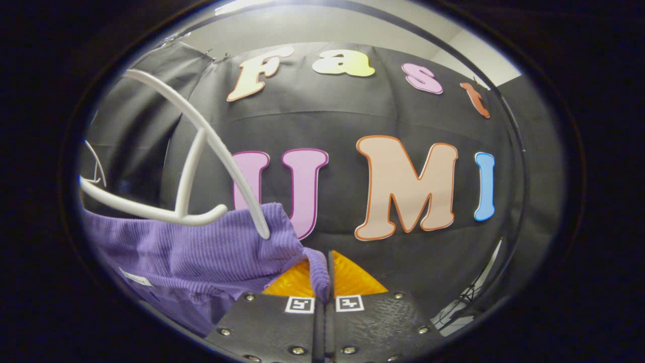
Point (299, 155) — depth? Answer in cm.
Close to 40.3 centimetres.
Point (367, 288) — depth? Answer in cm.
Close to 7.7 centimetres.
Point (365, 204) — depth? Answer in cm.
Close to 38.6 centimetres.
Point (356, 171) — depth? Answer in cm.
Close to 39.3 centimetres.
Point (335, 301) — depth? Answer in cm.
Close to 6.3 centimetres.
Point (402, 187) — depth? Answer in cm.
Close to 37.7 centimetres.
